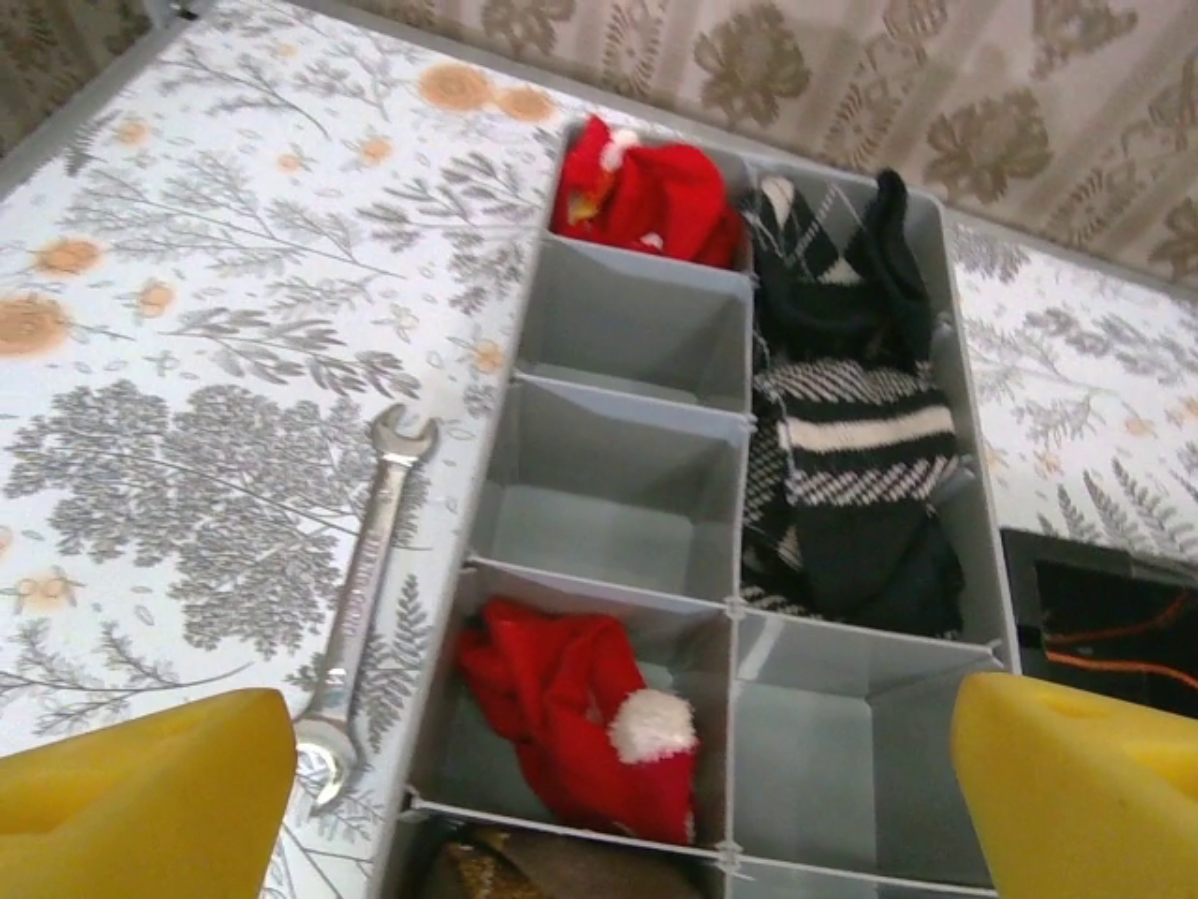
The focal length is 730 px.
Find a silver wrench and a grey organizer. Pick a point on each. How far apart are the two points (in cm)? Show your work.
Silver wrench: at (322, 725), depth ≈ 24.1 cm
Grey organizer: at (613, 487), depth ≈ 27.9 cm
Gap in the image plane ≈ 12.4 cm
Depth gap = 27.9 - 24.1 = 3.8 cm
Total distance = sqrt(gap in the image plane^2 + depth gap^2) = sqrt(12.4^2 + 3.8^2) = 13.0 cm
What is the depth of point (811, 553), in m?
0.21
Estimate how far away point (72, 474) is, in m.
0.27
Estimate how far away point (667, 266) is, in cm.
25.8
